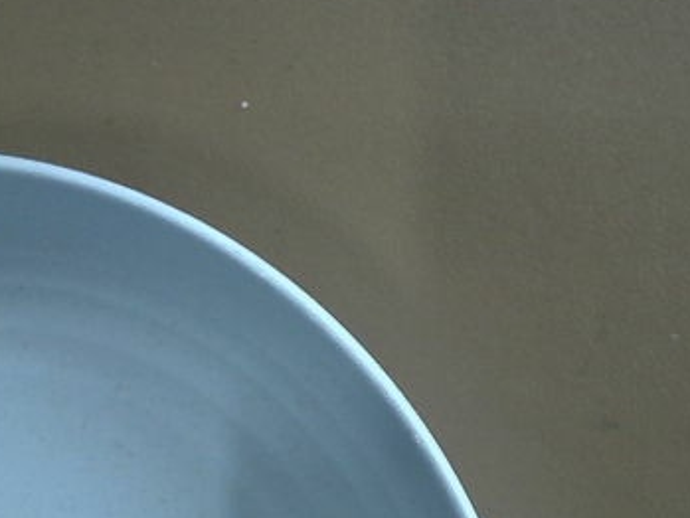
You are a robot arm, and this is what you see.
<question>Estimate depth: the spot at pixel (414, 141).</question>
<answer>Approx. 17.8 centimetres</answer>
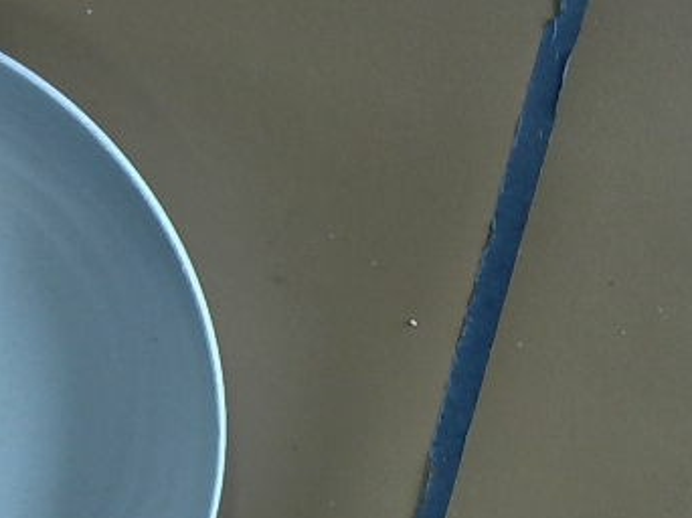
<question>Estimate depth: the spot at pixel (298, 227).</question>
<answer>Approx. 28.2 centimetres</answer>
